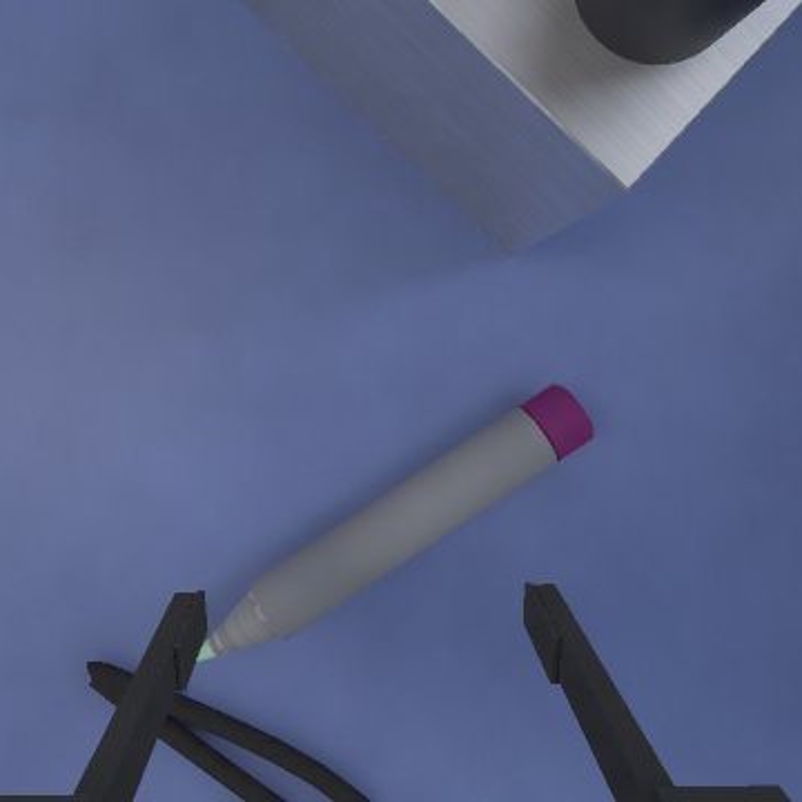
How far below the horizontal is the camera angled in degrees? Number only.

83

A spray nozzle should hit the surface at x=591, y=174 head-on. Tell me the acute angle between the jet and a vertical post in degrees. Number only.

89

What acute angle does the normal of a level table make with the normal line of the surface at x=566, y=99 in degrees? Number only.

0

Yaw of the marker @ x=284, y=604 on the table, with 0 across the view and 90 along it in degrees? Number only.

33

